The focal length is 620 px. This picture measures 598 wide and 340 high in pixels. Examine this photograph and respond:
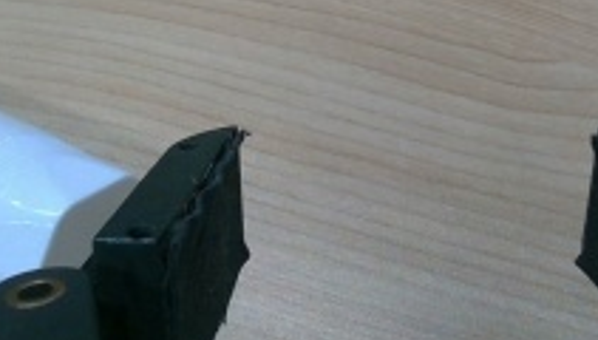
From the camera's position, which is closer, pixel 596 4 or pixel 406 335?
pixel 406 335

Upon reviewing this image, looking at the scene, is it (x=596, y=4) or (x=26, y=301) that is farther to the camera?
(x=596, y=4)

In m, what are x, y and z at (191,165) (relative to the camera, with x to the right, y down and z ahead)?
(-0.015, -0.001, 0.088)

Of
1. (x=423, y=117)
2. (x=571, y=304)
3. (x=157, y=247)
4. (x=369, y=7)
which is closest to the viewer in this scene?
(x=157, y=247)

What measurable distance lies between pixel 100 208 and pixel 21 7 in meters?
0.113

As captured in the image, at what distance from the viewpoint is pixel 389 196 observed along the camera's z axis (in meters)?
0.159

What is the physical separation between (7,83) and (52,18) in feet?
0.089

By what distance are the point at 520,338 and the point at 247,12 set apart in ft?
0.411

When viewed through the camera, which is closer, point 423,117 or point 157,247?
point 157,247

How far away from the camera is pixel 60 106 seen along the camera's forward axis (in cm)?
18.3

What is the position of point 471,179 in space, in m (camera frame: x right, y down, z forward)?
(0.046, 0.003, 0.159)

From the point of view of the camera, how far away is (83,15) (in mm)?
202

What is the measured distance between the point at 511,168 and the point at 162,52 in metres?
0.108

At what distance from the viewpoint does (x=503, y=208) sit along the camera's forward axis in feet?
0.506

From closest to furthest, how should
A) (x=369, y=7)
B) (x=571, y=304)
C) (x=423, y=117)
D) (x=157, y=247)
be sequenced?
(x=157, y=247), (x=571, y=304), (x=423, y=117), (x=369, y=7)

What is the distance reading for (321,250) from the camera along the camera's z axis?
0.153 meters

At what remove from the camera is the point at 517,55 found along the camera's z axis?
0.179 m

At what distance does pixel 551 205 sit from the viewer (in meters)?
0.153

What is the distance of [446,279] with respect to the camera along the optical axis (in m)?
0.146

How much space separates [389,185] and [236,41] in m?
0.068

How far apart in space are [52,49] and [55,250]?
0.096m

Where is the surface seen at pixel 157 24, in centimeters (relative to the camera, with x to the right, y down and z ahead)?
(-4.4, -4.6, 19.7)

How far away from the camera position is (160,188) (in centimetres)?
8.1
